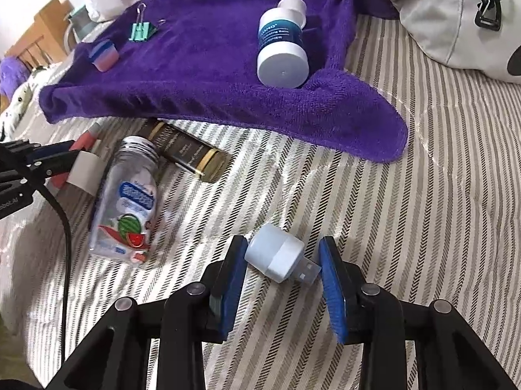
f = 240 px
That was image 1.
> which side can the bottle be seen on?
left
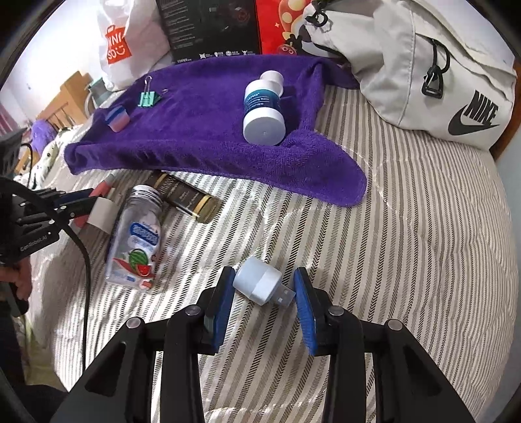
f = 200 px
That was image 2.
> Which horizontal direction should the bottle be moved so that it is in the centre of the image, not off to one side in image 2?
right
